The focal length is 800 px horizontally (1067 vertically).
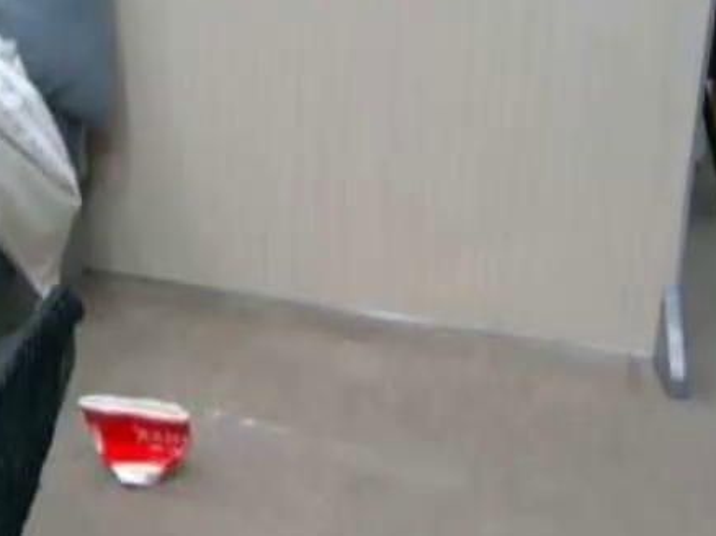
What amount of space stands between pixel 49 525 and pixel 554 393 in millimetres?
823

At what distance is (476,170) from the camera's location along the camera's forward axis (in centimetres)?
152.7

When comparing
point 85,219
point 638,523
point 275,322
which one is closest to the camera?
point 638,523

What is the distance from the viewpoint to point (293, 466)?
3.767ft

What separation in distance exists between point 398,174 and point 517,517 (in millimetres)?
645

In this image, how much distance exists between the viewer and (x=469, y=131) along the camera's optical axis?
4.980 ft

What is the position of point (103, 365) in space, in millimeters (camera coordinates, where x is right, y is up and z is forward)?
(-443, -129, 1391)

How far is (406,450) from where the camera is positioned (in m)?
1.194

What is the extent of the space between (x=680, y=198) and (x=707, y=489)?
0.459 metres

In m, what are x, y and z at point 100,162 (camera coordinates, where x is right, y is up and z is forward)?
(-0.544, 0.164, 1.709)

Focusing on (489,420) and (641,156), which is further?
(641,156)

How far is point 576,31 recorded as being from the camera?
1442mm

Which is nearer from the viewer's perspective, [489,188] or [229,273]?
[489,188]

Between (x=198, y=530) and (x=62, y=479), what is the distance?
0.224 metres

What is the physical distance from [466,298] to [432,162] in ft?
0.691

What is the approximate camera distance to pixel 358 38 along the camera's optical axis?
5.032 ft

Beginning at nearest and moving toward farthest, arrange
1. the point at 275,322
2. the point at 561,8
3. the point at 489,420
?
the point at 489,420
the point at 561,8
the point at 275,322

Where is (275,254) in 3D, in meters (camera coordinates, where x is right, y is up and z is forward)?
(-0.170, 0.018, 1.655)

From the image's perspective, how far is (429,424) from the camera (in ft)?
4.146

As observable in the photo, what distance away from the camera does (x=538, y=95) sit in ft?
4.846

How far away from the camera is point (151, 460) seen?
1097 mm

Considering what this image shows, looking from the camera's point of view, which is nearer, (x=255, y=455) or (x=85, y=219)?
(x=255, y=455)

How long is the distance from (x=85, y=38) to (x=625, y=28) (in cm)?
99.5
